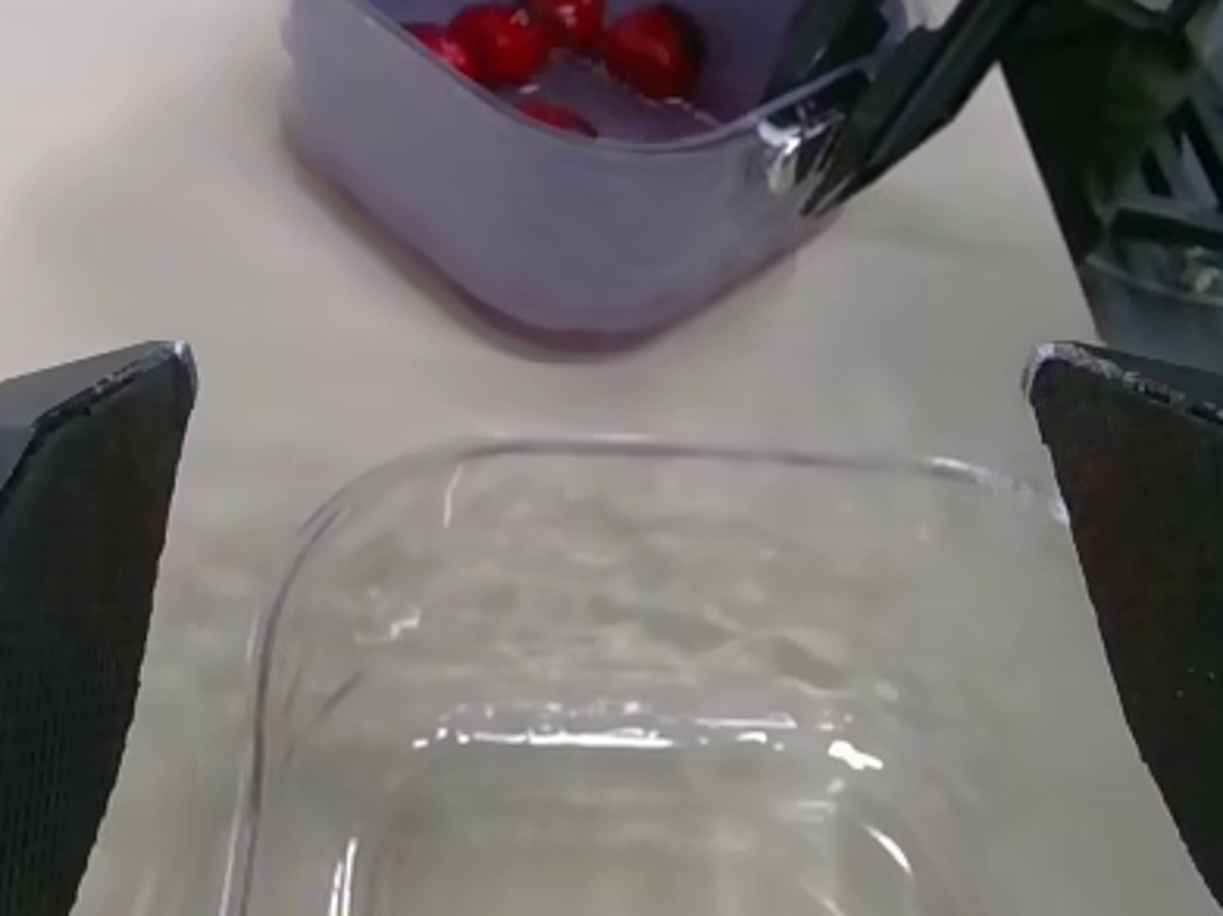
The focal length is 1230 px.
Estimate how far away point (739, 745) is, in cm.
24.3
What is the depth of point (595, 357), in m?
0.317
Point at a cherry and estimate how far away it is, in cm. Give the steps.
Location: (655, 48)
Opposite edges: (615, 29), (699, 71)
Size in the image = sqrt((699 - 615)^2 + (71 - 29)^2) = 94 px
True size ≈ 3.0 cm
Distance = focal length * true size / size in the image = 1230 * 3.0 / 94 = 39.3 cm
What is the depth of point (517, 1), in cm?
40.7
